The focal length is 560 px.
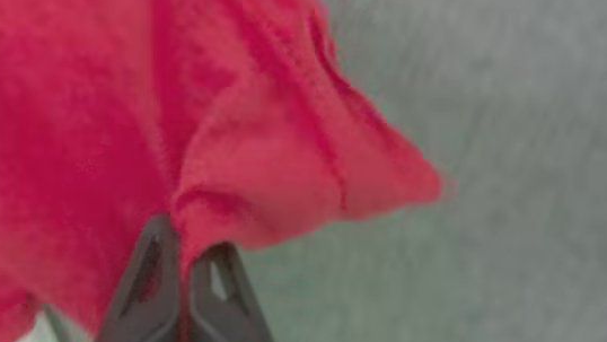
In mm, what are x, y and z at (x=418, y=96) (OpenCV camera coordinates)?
(29, -20, 157)

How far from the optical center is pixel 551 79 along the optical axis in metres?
0.168

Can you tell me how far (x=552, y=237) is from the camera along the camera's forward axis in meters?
0.175

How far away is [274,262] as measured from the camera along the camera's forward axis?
0.507 feet

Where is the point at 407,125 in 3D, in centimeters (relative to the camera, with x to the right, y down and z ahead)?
(2.6, -1.2, 15.7)

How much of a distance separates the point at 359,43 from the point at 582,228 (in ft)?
0.272

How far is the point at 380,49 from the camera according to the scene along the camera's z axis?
0.500 feet

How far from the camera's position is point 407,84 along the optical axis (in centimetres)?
15.6

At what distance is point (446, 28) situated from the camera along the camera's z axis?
15.7cm

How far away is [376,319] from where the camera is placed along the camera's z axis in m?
0.164

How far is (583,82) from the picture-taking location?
0.560 feet

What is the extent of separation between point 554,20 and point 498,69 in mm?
21

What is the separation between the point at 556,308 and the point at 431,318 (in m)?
0.037

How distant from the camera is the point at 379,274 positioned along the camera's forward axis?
0.162 meters

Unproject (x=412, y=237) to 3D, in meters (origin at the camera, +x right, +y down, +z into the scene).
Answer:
(0.028, 0.018, 0.163)
